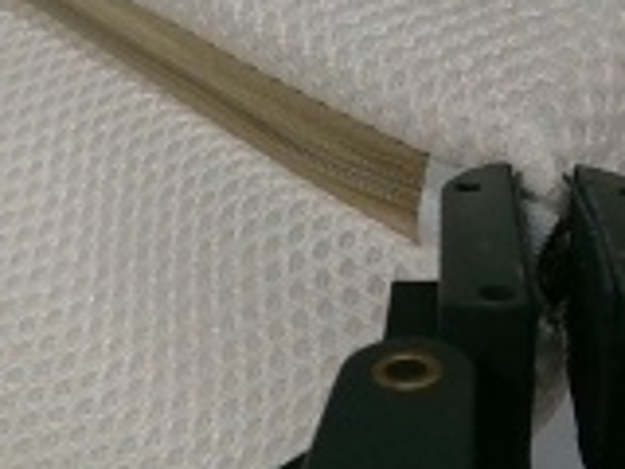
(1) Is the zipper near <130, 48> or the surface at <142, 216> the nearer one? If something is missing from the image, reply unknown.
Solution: the surface at <142, 216>
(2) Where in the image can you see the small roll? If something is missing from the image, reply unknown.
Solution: unknown
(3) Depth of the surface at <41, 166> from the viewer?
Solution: 16.7 centimeters
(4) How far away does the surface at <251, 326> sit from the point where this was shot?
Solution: 12.3 centimeters
